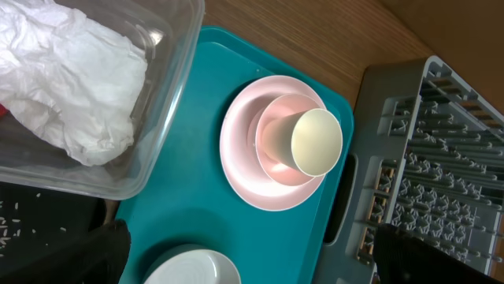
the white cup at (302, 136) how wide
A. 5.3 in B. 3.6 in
B.
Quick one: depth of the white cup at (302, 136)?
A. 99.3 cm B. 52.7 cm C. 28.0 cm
C.
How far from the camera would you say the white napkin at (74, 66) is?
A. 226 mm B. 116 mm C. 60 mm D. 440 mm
A.
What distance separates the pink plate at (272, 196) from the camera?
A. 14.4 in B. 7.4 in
A.
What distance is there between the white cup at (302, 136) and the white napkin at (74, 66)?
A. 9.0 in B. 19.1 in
A.
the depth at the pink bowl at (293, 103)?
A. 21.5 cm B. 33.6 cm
B.
